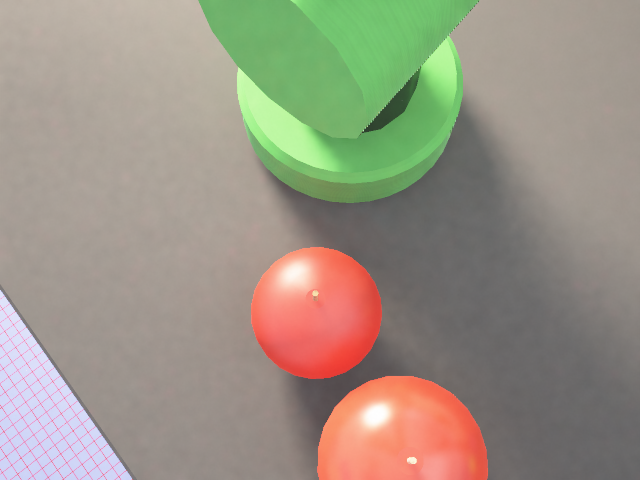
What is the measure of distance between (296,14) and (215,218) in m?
0.156

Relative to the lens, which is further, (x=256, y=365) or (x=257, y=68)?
(x=256, y=365)

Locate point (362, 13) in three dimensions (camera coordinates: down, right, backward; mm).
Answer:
(-78, 15, -245)

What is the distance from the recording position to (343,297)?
12.07 inches

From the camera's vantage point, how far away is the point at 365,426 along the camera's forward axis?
0.283 metres

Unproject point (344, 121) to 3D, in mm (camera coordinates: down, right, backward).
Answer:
(-48, 10, -286)

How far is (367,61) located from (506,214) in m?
0.157

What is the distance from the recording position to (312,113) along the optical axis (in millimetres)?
302

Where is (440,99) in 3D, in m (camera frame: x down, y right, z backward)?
(-0.071, 0.061, -0.357)

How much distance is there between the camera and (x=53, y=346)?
1.167 ft

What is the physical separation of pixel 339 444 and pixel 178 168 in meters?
0.178

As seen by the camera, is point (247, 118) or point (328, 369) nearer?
point (328, 369)

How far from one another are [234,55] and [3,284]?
0.172 metres

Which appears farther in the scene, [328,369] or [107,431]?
[107,431]

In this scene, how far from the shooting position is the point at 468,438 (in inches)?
11.22

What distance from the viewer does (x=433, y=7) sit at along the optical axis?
26.3 cm

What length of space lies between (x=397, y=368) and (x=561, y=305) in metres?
0.090

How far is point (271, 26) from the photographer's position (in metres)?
0.263

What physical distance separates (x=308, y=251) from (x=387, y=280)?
2.38 inches

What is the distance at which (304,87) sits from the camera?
286 millimetres

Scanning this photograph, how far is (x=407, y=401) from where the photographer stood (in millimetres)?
287
